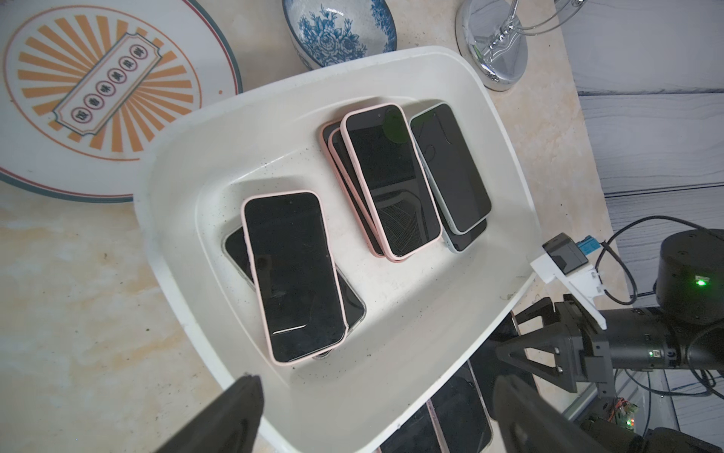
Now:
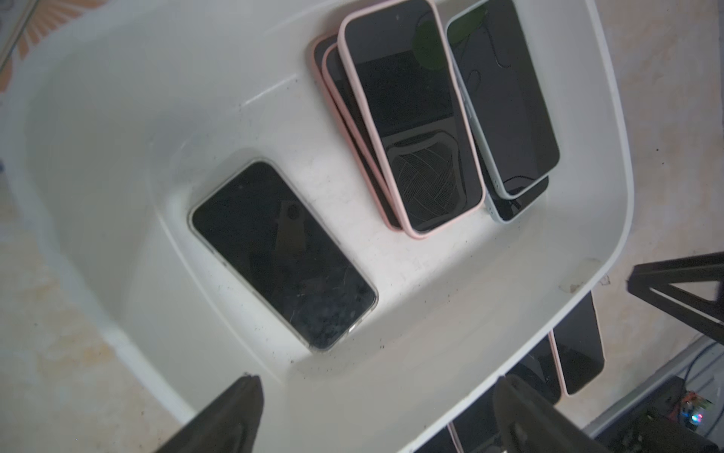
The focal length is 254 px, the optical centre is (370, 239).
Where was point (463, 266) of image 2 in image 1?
[430, 288]
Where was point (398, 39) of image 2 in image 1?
[379, 127]
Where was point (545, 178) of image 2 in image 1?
[484, 220]
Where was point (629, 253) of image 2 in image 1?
[555, 281]
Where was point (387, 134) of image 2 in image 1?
[371, 188]
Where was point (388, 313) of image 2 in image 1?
[373, 326]
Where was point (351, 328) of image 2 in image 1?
[343, 337]
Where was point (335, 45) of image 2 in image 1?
[338, 129]
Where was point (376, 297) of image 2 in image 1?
[364, 310]
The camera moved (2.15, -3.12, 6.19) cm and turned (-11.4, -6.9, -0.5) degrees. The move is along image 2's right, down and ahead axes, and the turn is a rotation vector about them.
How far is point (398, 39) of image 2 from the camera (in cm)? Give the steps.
Same point in image 1: (379, 127)
Lens distortion: small, but non-square pixels can throw off triangulation
Estimated depth ≈ 17.3 cm
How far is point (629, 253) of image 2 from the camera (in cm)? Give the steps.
Same point in image 1: (555, 281)
Lens distortion: small
Corrected for the turn = (555, 281) rotated by (11.4, 6.9, 0.5) degrees = (603, 234)
Parallax in x = 603 - 629 = -26 px
Pixels from centre = 603 - 370 = 233 px
Depth = (focal length · move right - pixels from centre · move ahead) / parallax = (254 · 2.15 - 233 · 6.19) / (-26) = (546.1 - 1442.27) / (-26) = -896.17 / (-26) = 34.5 cm
